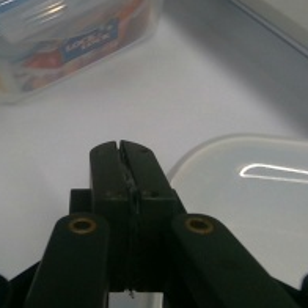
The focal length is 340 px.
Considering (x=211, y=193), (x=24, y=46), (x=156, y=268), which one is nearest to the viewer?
(x=156, y=268)

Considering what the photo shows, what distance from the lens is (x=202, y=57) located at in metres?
0.211

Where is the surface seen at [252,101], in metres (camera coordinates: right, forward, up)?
(0.053, 0.200, 0.029)

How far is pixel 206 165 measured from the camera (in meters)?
0.178

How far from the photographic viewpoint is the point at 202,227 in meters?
0.076

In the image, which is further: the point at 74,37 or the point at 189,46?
the point at 189,46

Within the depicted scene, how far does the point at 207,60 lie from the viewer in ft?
0.688

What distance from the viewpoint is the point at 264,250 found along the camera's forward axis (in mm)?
168

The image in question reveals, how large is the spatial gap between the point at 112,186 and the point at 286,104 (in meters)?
0.146

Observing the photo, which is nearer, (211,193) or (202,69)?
(211,193)

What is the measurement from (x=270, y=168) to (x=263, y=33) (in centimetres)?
9.0

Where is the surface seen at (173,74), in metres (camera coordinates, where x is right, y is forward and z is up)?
(0.011, 0.203, 0.046)

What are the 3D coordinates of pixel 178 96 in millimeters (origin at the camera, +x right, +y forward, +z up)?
(13, 197, 32)

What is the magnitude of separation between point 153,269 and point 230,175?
108 mm

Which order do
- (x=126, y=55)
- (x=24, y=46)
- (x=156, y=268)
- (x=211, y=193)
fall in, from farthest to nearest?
(x=126, y=55)
(x=211, y=193)
(x=24, y=46)
(x=156, y=268)

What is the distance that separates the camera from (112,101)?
191 mm

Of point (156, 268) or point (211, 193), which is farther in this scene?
point (211, 193)

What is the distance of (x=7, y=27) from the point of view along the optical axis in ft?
0.430

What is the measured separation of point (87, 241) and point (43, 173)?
0.366ft

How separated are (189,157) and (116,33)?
0.254 feet

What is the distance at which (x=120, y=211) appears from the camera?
0.260 feet

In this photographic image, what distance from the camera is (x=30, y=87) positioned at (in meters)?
0.179
